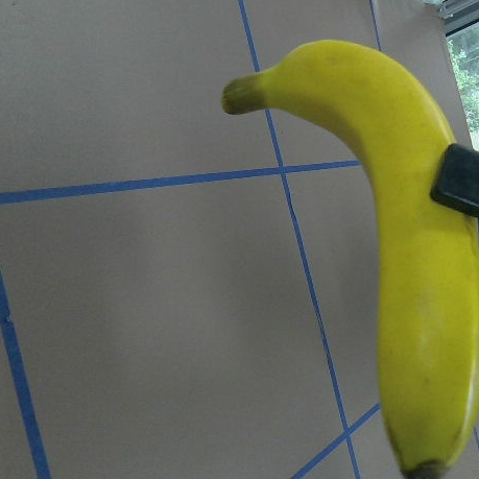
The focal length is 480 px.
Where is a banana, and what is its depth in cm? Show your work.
Position in the image: (340, 85)
Endpoints: (301, 45), (478, 406)
Size in pixels = √((478 − 301)² + (406 − 45)²) = 402 px
Actual size ≈ 15.6 cm
Depth = focal length × actual size / size in pixels = 480 × 15.6 / 402 = 18.6 cm
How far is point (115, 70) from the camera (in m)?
0.527
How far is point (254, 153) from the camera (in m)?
0.667
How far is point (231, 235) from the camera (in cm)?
61.1
